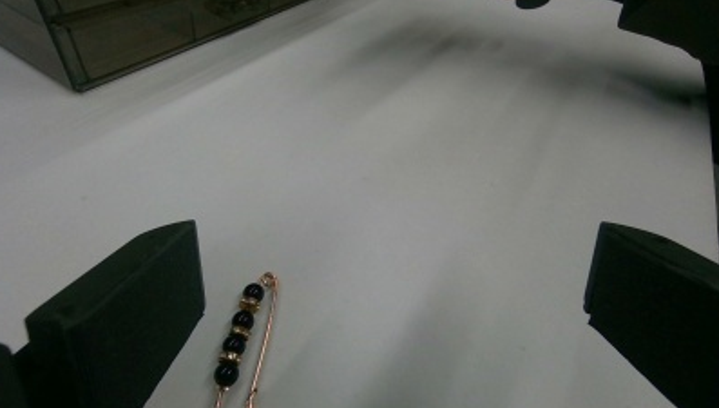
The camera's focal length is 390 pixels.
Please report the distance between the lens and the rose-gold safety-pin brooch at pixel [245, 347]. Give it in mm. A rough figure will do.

135 millimetres

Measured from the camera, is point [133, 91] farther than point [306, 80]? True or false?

false

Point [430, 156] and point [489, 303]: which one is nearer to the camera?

point [489, 303]

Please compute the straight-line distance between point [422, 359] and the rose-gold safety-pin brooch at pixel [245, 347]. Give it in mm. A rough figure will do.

64 millimetres

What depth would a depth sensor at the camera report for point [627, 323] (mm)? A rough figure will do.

77 millimetres

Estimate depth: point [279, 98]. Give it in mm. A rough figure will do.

235 millimetres

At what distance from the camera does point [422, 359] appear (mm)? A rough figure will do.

143 millimetres

